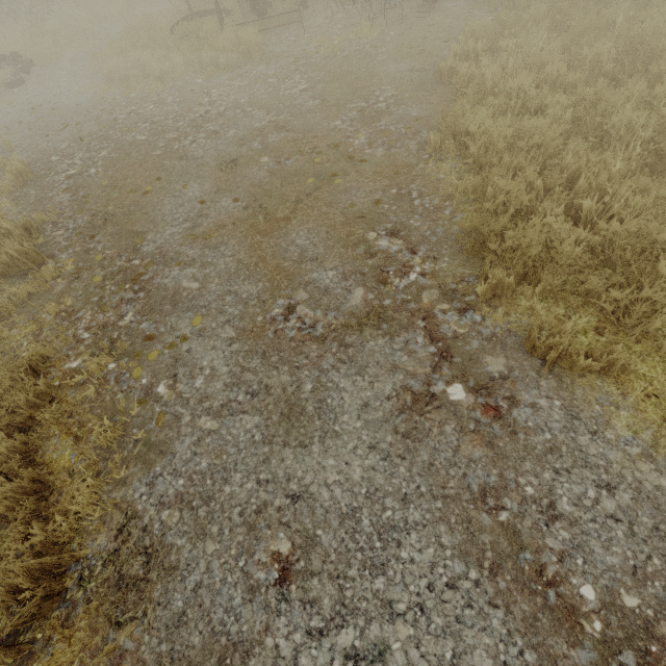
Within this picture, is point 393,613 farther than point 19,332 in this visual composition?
No

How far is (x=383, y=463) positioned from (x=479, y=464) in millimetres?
715

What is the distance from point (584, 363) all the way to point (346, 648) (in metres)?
2.62

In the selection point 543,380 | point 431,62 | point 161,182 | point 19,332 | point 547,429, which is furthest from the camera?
point 431,62

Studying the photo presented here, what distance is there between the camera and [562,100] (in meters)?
4.74

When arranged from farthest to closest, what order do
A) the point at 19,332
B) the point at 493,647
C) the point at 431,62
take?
the point at 431,62
the point at 19,332
the point at 493,647

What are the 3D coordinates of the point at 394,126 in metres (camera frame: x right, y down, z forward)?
(1.05, -3.51, 5.66)

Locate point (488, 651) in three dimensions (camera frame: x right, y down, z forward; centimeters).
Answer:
(91, 186, 194)

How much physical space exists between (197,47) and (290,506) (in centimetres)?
1129

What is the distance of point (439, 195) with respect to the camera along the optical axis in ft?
14.5

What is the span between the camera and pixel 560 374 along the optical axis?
282 centimetres

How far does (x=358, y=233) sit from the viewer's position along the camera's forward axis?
4219 millimetres

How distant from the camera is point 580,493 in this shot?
2.31 m

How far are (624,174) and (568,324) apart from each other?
9.05ft

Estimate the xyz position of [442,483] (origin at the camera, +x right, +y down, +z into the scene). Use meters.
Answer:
(0.82, 1.12, 2.47)

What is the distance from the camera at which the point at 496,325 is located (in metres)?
3.17

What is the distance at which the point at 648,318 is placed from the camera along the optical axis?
108 inches

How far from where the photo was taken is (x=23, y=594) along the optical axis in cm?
216

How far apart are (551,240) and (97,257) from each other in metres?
5.74

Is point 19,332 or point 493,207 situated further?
point 19,332

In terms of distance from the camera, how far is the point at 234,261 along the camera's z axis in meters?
4.26

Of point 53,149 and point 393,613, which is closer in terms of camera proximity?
point 393,613

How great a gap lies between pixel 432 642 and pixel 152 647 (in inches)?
70.6
